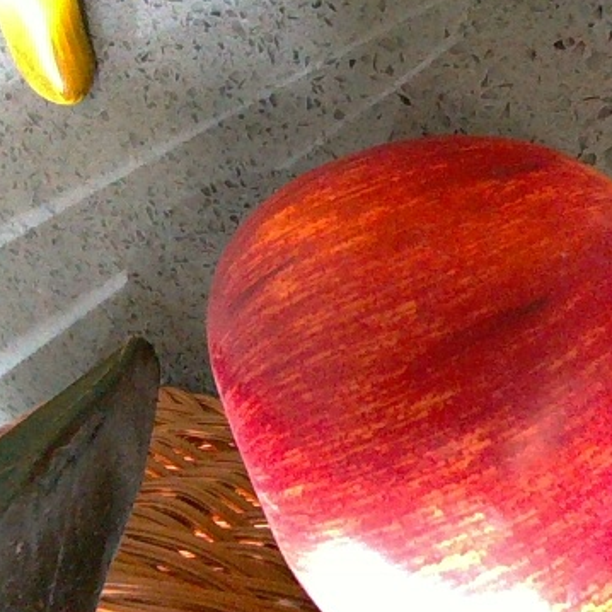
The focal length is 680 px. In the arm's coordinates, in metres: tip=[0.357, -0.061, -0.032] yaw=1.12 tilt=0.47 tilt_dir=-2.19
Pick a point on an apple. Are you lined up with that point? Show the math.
Apple: at (459, 363)
Where the gripper would land: (425, 363)
Error right in the image ≈ 0.011 m
Error up in the image ≈ 0.017 m
Image right, in the arm's axes = (cos(yaw), sin(yaw)) = (cos(1.12), sin(1.12)) = (0.436, 0.900)
Image up, in the arm's axes = (-sin(yaw), cos(yaw)) = (-0.900, 0.436)
Move = error right × image right + error up × image up = 0.011 × (0.436, 0.900) + 0.017 × (-0.900, 0.436) = (-0.011, 0.017) m
New position = tip + move = (0.357, -0.061) + (-0.011, 0.017) = (0.346, -0.044) m
Distance to move = √((-0.011)² + 0.017²) = 0.02025 m
Lined up (within 0.02 m)? 0.02025 ≥ 0.02, so no
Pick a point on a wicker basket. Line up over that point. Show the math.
Wicker basket: at (198, 554)
Where the gripper would land: (425, 363)
Error right in the image ≈ -0.032 m
Error up in the image ≈ -0.041 m
Image right, in the arm's axes = (cos(yaw), sin(yaw)) = (cos(1.12), sin(1.12)) = (0.436, 0.900)
Image up, in the arm's axes = (-sin(yaw), cos(yaw)) = (-0.900, 0.436)
Move = error right × image right + error up × image up = -0.032 × (0.436, 0.900) + (-0.041) × (-0.900, 0.436) = (0.023, -0.047) m
New position = tip + move = (0.357, -0.061) + (0.023, -0.047) = (0.380, -0.108) m
Distance to move = √(0.023² + (-0.047)²) = 0.052 m
Lined up before the move (within 0.02 m)? 0.052 ≥ 0.02, so no
